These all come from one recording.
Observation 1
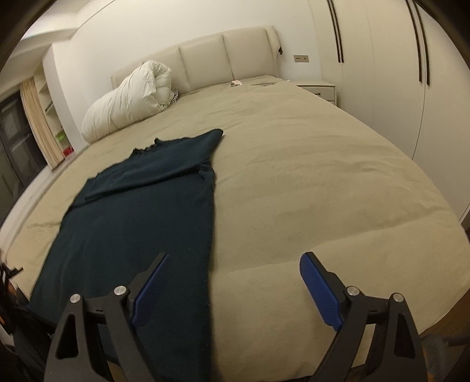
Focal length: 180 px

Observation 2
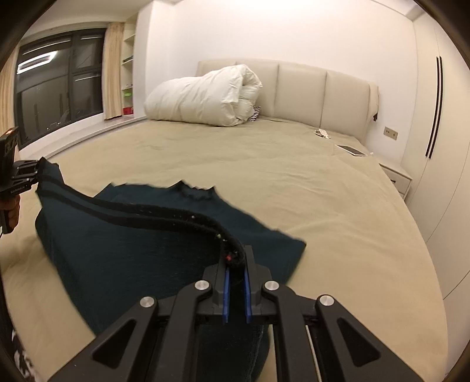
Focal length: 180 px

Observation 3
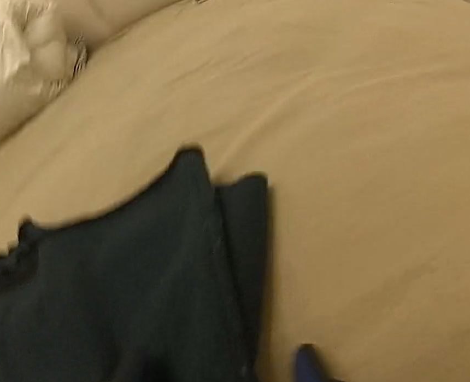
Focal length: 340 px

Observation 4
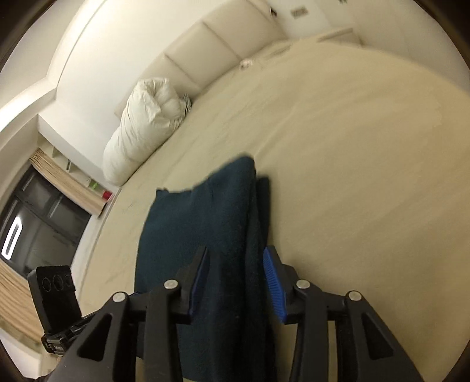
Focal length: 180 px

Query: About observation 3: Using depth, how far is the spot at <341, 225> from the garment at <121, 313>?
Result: About 12.0 centimeters
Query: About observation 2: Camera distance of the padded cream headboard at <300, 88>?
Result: About 142.9 centimeters
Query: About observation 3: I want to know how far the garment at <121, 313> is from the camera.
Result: About 15.6 centimeters
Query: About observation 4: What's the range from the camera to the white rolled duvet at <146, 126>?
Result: About 101.5 centimeters
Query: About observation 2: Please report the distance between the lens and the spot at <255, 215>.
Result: About 37.9 centimeters
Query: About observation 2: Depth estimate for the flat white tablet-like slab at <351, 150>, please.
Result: About 98.6 centimeters
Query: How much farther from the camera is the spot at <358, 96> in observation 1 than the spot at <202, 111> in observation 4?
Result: 35.0 centimeters
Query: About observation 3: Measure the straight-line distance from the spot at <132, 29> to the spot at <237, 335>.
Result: About 156.5 centimeters
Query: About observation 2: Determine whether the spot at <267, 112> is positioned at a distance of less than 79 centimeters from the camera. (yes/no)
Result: No
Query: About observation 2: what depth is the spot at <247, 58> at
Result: About 152.9 centimeters
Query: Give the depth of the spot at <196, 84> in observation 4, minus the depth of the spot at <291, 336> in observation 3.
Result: 132.3 centimeters
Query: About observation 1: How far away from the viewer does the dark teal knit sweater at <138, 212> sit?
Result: About 28.4 centimeters
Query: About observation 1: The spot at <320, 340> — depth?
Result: About 10.9 centimeters
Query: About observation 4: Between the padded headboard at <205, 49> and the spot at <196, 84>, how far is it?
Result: About 37.8 centimeters
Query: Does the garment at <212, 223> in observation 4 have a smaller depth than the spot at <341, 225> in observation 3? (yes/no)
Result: No
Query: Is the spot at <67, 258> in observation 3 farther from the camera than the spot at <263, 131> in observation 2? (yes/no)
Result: No
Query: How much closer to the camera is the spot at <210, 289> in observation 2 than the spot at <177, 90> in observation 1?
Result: 152.3 centimeters
